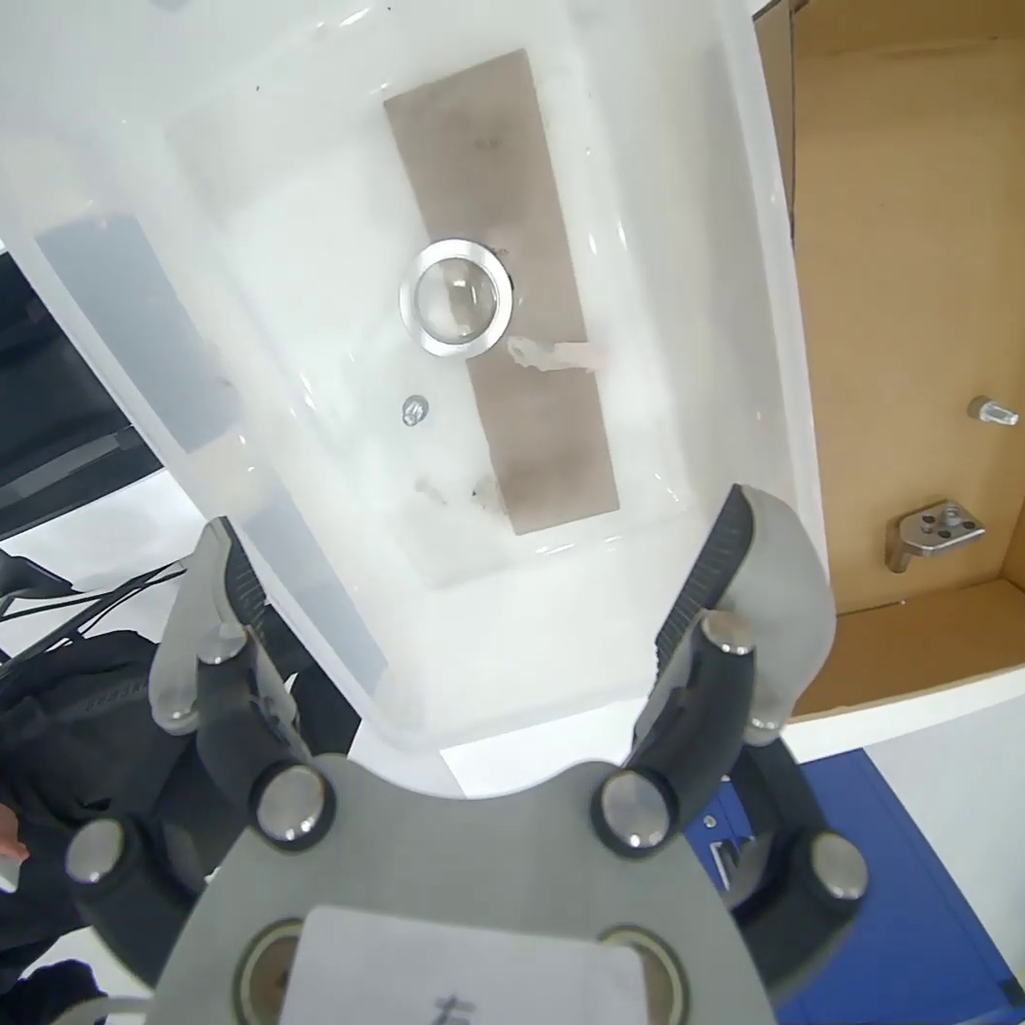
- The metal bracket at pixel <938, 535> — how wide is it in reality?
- A grasp on the metal bracket at pixel <938, 535> requires a jaw opening of about 2.8 cm.
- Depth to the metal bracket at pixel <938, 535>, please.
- Seen from the camera, the metal bracket at pixel <938, 535> lies at a depth of 25.3 cm.
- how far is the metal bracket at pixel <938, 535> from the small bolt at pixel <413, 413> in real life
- The small bolt at pixel <413, 413> and the metal bracket at pixel <938, 535> sit about 30.0 cm from each other.
